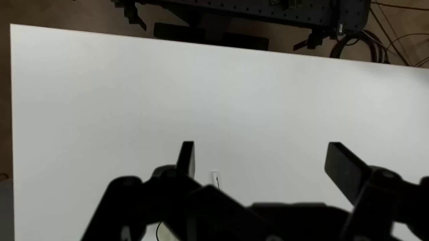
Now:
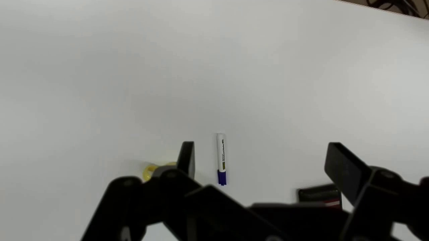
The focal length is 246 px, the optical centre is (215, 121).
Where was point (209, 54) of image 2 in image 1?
[198, 105]
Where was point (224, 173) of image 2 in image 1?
hidden
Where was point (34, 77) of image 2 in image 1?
[53, 139]
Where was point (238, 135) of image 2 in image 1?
[230, 171]
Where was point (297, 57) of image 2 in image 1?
[272, 101]
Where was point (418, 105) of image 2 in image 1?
[381, 131]
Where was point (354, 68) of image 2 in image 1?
[321, 105]
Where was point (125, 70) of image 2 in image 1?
[129, 126]
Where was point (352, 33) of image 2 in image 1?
[314, 78]
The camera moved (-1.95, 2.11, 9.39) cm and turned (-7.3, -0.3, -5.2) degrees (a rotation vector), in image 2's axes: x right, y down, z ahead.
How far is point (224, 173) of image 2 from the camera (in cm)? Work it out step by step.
Same point in image 1: hidden, so can't triangulate
Depth ≈ 58.8 cm
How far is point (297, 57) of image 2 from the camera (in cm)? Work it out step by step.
Same point in image 1: (272, 101)
Lens distortion: small
Without the rotation = (272, 101) rotated by (7.3, 0.3, 5.2) degrees = (277, 74)
Disparity in x = 277 - 297 = -20 px
Pixels from centre = 277 - 215 = 62 px
Depth = (focal length × move right - pixels from centre × move ahead) / disparity = (246 × (-1.95) - 62 × 9.39) / (-20) = (-479.7 - 582.18) / (-20) = -1061.88 / (-20) = 53.1 cm
